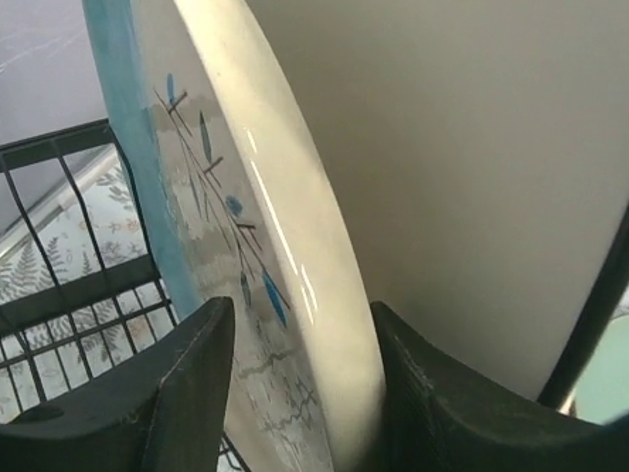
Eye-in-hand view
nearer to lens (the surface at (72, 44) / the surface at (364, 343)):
surface at (364, 343)
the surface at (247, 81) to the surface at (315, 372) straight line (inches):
2.1
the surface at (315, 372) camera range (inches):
3.8
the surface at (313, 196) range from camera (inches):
3.8
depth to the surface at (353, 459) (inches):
4.0
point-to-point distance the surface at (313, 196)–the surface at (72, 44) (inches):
16.4
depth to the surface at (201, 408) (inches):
3.9
